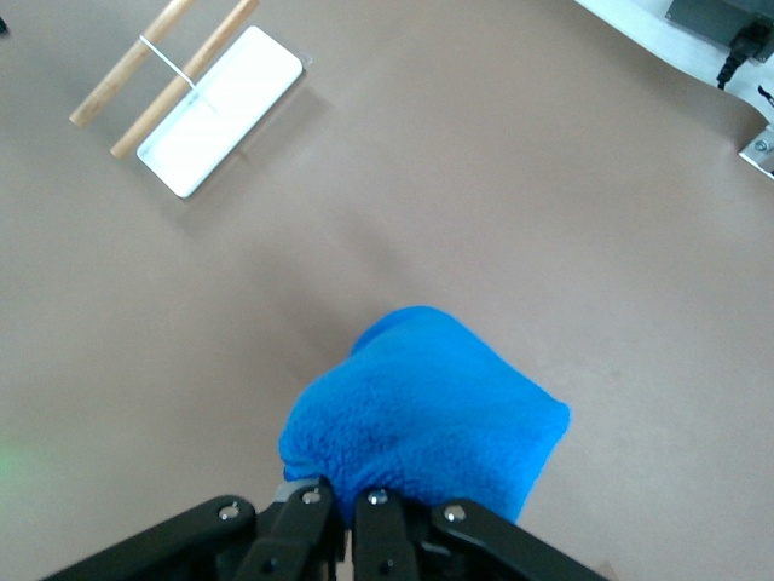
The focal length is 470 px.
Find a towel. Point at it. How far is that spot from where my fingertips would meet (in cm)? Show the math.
Where the fingertips would meet: pixel (359, 462), depth ≈ 16.4 cm
Towel: pixel (423, 416), depth ≈ 14.1 cm
Forward = object depth − fingertip depth = 14.1 − 16.4 = -2.3 cm
Right of the fingertips ≈ 2.1 cm
Down from the fingertips ≈ -2.2 cm
Total distance = √(forward² + right² + down²) = √((-2.3)² + 2.1² + (-2.2)²) = 3.8 cm
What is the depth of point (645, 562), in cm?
44.6
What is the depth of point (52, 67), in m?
0.697
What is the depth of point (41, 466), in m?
0.578
